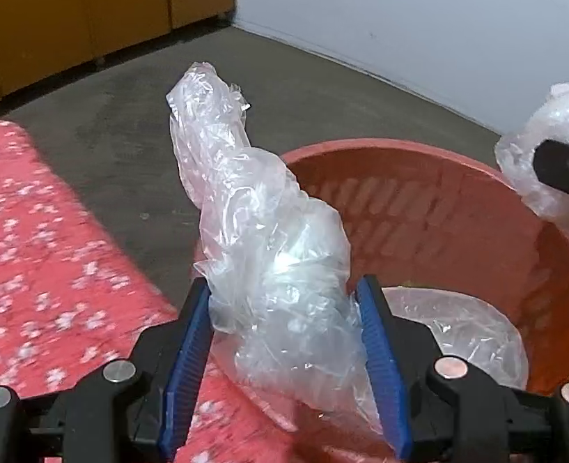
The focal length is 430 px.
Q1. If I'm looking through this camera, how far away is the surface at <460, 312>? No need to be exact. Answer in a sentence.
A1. From the lens, the surface at <460, 312> is about 128 millimeters away.

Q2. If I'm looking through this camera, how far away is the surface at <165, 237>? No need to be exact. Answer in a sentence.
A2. From the lens, the surface at <165, 237> is about 960 millimeters away.

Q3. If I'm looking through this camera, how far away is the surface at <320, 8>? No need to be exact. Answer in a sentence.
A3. From the lens, the surface at <320, 8> is about 1523 millimeters away.

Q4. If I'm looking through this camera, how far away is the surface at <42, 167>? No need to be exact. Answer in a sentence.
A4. From the lens, the surface at <42, 167> is about 330 millimeters away.

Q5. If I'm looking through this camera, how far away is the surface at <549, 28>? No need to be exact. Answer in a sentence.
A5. From the lens, the surface at <549, 28> is about 961 millimeters away.

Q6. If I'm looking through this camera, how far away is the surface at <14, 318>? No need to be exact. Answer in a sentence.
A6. From the lens, the surface at <14, 318> is about 220 millimeters away.

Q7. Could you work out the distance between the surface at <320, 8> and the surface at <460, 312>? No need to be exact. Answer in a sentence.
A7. The 3D distance between the surface at <320, 8> and the surface at <460, 312> comes to 1660 millimeters.

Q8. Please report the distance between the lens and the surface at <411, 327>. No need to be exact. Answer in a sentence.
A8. The surface at <411, 327> lies at roughly 93 millimeters from the camera.

